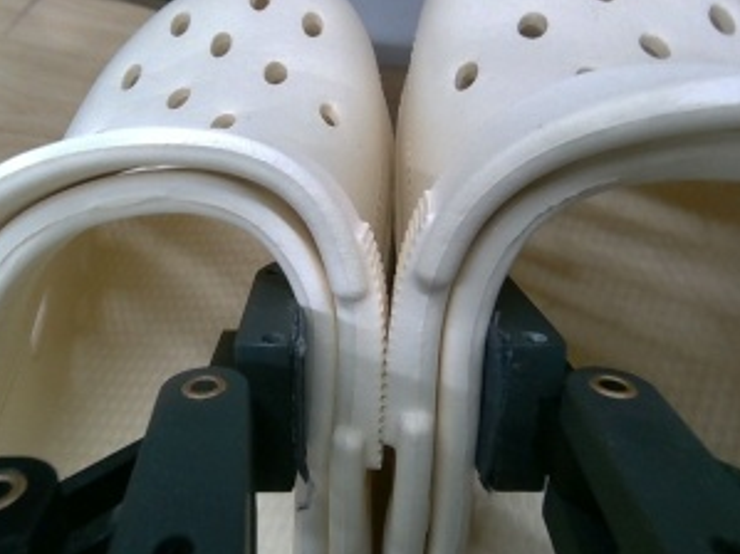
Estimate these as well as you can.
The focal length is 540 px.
I want the depth gap: how far behind pixel (216, 399) is the cream perforated clogs at (305, 124), in m? Reply in plain English.
0.033 metres behind.

Looking at this photo, what's the depth of pixel (454, 270), in m? Reply in plain English.
Around 0.075 metres.

does pixel (352, 142) sit further than 0.06 metres away from the lens
True or false?
true

Tell me if pixel (721, 448) is nearer to the camera than 0.1 metres. True or false?
false

Pixel (654, 164) vs pixel (157, 95), which is nearer the lens? Reply in plain English.
Pixel (654, 164) is nearer.

